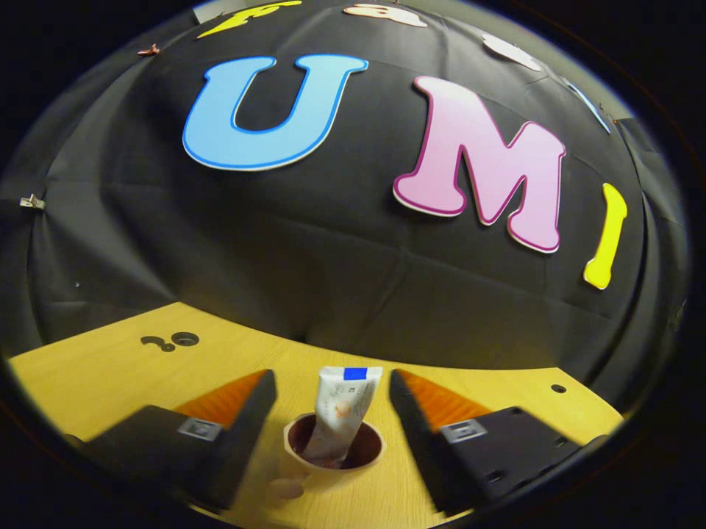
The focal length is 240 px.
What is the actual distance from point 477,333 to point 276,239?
0.408 meters

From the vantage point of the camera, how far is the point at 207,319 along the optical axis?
1.376 feet

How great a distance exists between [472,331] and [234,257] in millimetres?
459

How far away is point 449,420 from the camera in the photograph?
8.1 centimetres

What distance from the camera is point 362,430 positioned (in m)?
0.158

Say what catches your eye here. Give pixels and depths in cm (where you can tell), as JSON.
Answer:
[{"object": "cup", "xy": [334, 478]}, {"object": "toothpaste", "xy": [339, 412], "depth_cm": 12.5}]

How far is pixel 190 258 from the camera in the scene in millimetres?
380

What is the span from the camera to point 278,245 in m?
0.361

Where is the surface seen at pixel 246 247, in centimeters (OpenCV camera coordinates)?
(-17.8, -3.3, 36.7)

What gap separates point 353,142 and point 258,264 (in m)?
0.270

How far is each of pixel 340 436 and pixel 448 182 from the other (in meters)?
0.371

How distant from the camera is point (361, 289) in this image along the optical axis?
1.233 feet

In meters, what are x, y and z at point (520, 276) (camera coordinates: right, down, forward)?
(0.303, 0.022, 0.346)

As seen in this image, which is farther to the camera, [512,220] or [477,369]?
[477,369]

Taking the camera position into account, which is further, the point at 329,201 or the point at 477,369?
the point at 477,369

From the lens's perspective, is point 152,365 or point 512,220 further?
point 512,220

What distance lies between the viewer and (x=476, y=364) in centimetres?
40.8

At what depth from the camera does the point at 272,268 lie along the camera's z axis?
0.377 metres
